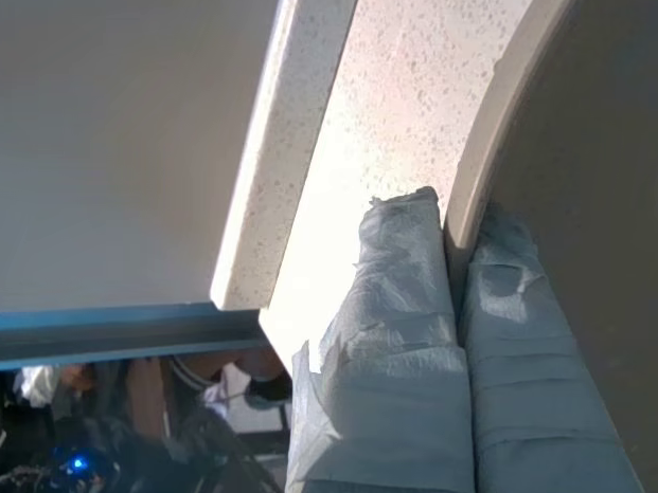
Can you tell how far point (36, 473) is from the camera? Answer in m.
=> About 0.671 m from the camera.
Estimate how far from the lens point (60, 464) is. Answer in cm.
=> 67.9 cm or so.
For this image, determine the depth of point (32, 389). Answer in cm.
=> The camera is 66.6 cm from point (32, 389).
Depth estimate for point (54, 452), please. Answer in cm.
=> That's 67.8 cm.
